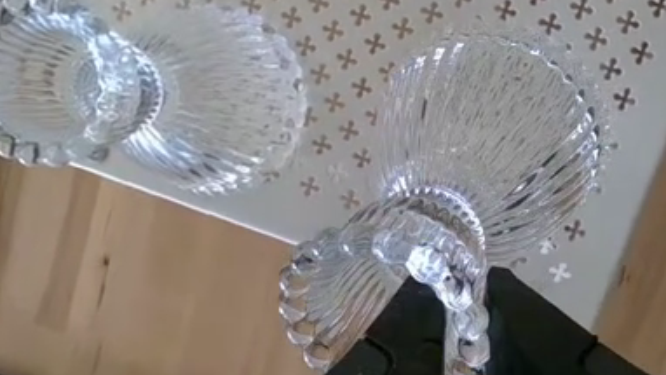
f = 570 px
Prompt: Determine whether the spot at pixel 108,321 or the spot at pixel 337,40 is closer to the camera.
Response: spot at pixel 337,40

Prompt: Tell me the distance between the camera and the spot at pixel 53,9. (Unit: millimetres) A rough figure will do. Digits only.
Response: 135

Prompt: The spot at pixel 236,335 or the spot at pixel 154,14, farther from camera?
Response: spot at pixel 236,335

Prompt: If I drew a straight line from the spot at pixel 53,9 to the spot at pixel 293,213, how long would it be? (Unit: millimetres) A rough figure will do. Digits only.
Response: 104

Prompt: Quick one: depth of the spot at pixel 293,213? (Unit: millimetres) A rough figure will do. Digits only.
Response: 213

